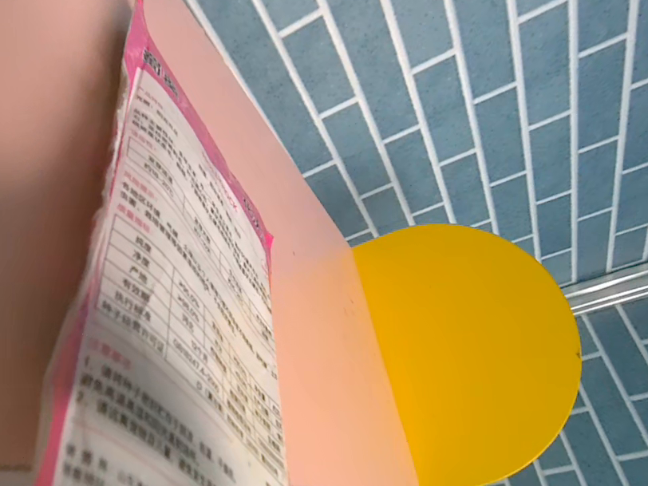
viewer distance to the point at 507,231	28.0 in
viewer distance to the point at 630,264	32.7 in
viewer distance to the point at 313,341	10.5 in
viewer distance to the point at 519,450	16.5 in
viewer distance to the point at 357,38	17.7 in
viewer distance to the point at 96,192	4.4 in
